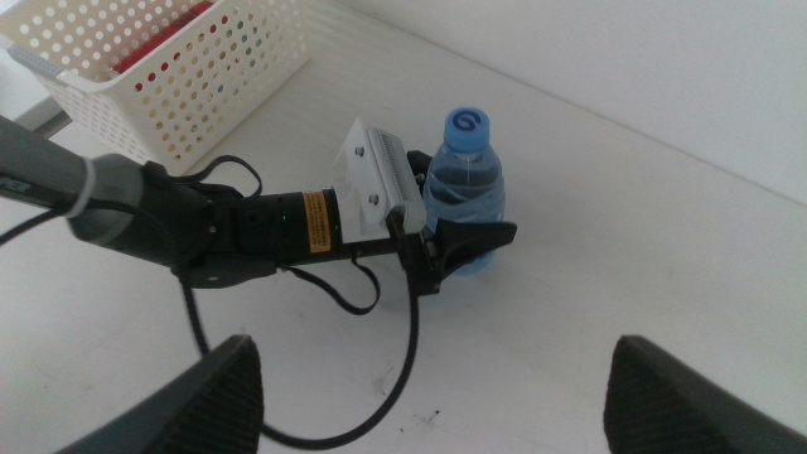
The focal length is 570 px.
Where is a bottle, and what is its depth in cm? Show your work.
Location: (463, 189)
Edges: (428, 172), (501, 169)
Size in the image = sqrt((501 - 428)**2 + (172 - 169)**2) = 73 px
Real size ~ 5.5 cm
Depth = focal length * real size / size in the image = 570 * 5.5 / 73 = 42.9 cm
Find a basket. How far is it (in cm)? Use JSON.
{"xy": [164, 109], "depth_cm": 54.0}
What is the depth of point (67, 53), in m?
0.60
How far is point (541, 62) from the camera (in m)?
0.61
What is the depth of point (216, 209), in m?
0.38
